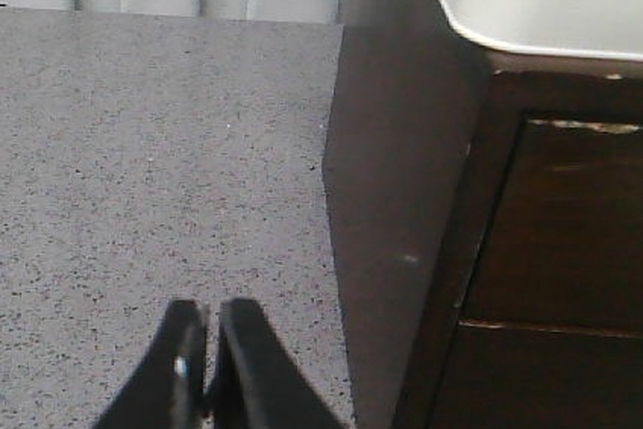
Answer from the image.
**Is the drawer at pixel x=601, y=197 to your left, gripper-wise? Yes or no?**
no

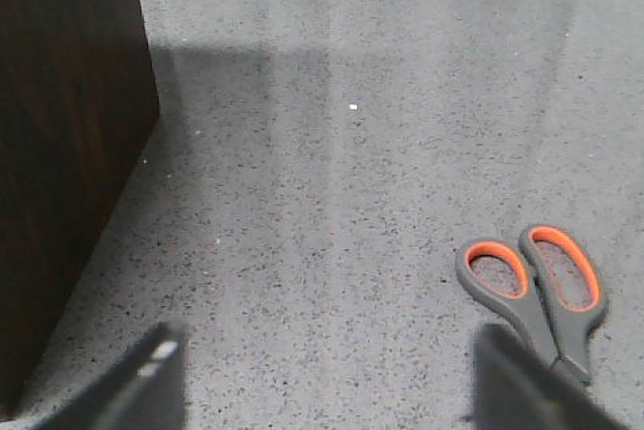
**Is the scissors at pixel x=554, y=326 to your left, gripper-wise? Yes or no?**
no

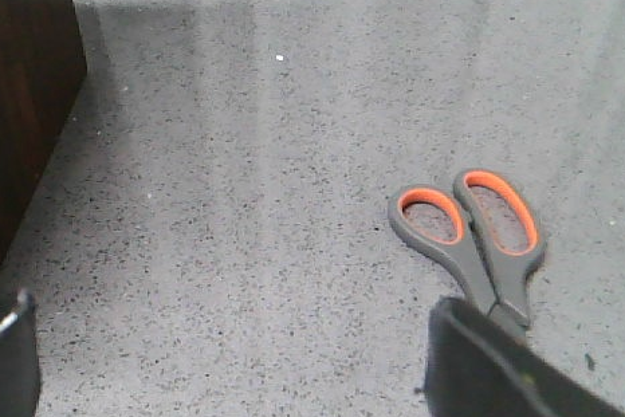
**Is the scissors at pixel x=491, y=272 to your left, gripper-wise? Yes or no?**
no

